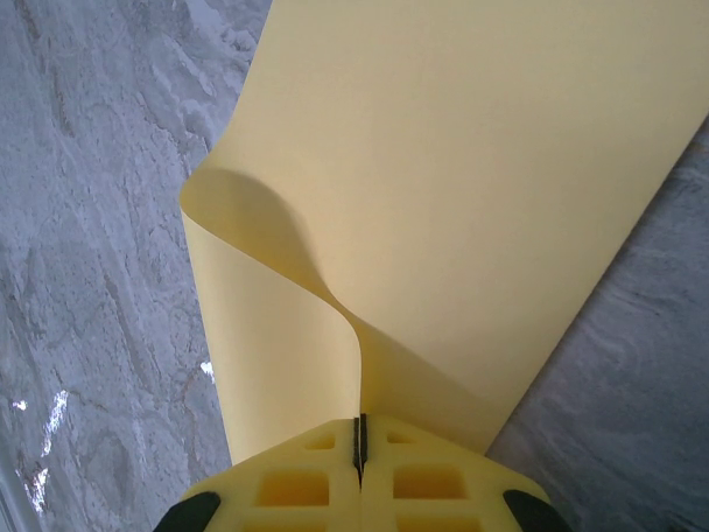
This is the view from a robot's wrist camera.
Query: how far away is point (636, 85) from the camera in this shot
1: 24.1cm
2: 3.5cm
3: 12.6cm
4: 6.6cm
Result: 4: 6.6cm
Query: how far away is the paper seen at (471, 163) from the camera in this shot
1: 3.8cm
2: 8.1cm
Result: 2: 8.1cm
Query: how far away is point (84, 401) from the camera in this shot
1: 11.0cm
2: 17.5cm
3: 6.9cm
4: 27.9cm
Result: 2: 17.5cm
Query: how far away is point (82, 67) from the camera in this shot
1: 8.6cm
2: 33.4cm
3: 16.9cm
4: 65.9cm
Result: 3: 16.9cm
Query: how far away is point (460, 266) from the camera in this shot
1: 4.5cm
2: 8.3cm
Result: 2: 8.3cm
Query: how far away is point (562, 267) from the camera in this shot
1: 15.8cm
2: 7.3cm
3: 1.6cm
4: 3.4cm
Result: 2: 7.3cm
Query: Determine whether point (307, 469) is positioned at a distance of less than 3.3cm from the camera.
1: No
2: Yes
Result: 1: No
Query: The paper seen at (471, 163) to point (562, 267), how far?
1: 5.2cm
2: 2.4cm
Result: 2: 2.4cm
